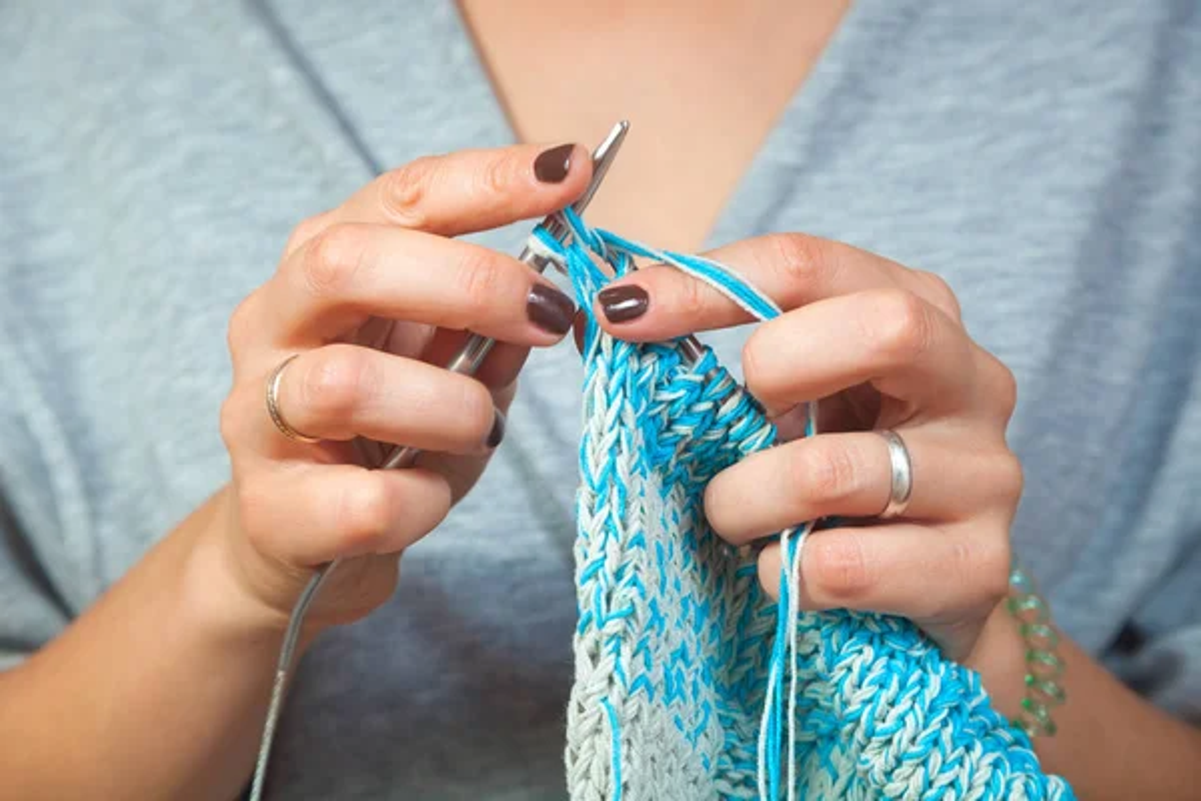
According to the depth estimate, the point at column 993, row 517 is 0.30 m from the camera.
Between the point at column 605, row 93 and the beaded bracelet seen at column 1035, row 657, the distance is 0.19 m.
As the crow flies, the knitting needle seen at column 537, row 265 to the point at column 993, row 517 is 0.10 m.
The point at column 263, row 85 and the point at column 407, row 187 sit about 0.14 m from each other.
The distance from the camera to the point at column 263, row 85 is 0.42 m.
